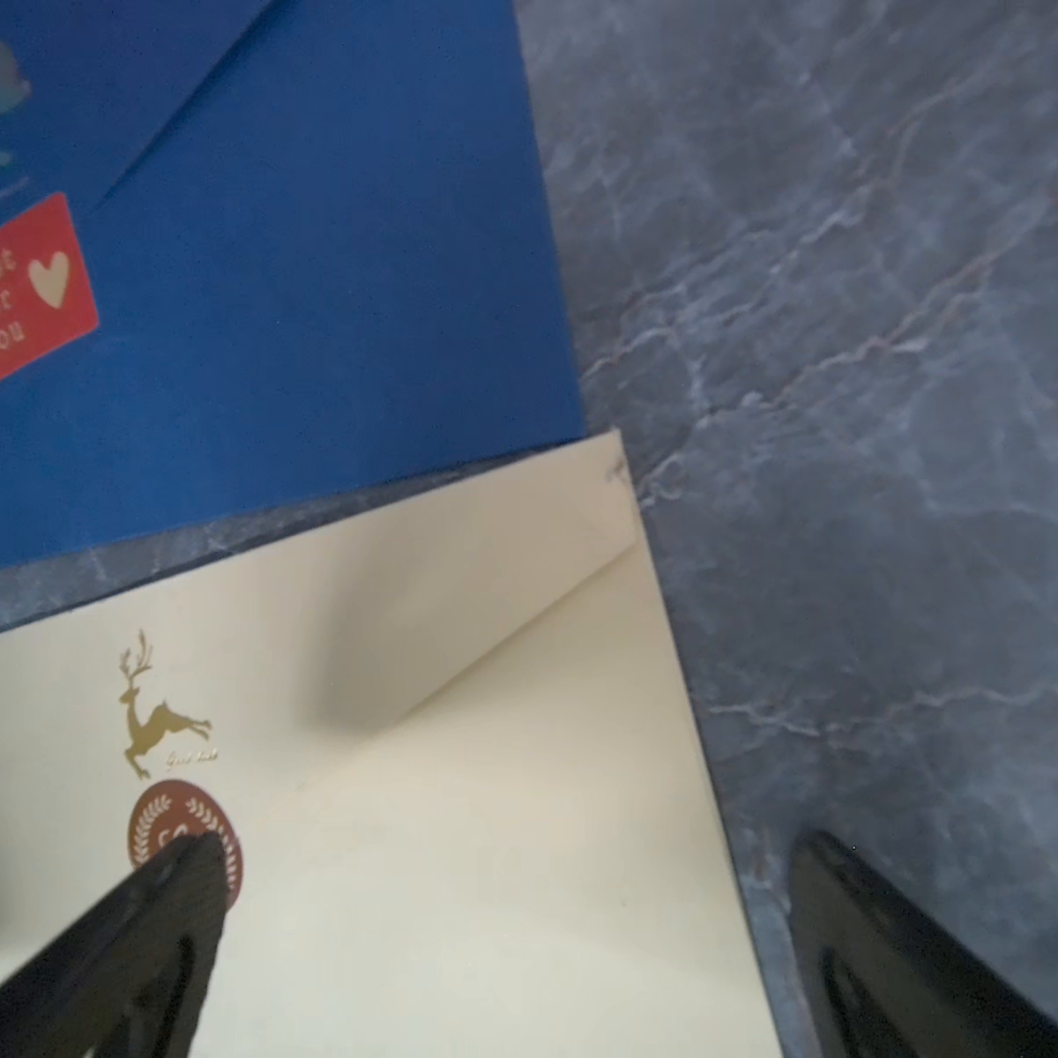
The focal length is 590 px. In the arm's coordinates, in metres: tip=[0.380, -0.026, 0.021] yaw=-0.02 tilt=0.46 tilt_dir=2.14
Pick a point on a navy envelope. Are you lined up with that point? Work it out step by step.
Navy envelope: at (288, 160)
Spot straight below the gripper: (529, 814)
Gap right in the image ≈ -0.045 m
Gap up in the image ≈ 0.111 m
Image right, in the arm's axes = (cos(yaw), sin(yaw)) = (cos(-0.02), sin(-0.02)) = (1.000, -0.020)
Image up, in the arm's axes = (-sin(yaw), cos(yaw)) = (0.020, 1.000)
Move = gap right × image right + gap up × image up = -0.045 × (1.000, -0.020) + 0.111 × (0.020, 1.000) = (-0.043, 0.112) m
New position = tip + move = (0.380, -0.026) + (-0.043, 0.112) = (0.337, 0.086) m
Distance to move = √((-0.043)² + 0.112²) = 0.120 m
Lined up (within 0.02 m)? 0.120 ≥ 0.02, so no
